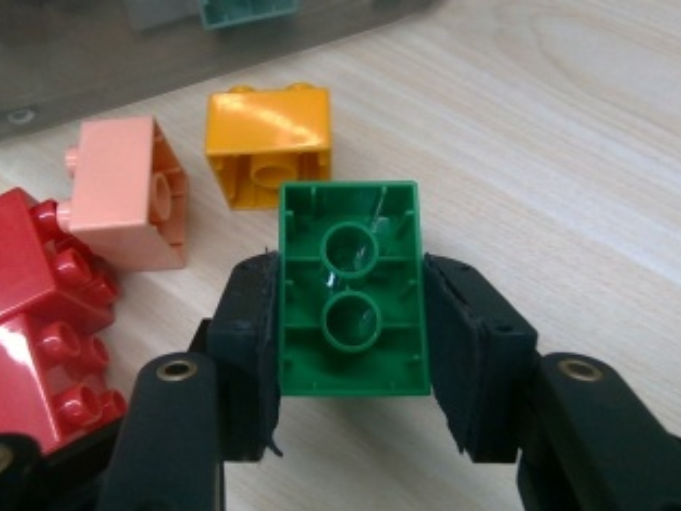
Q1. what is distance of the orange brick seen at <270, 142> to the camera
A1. Roughly 118 mm

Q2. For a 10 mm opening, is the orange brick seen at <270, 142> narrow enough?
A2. No

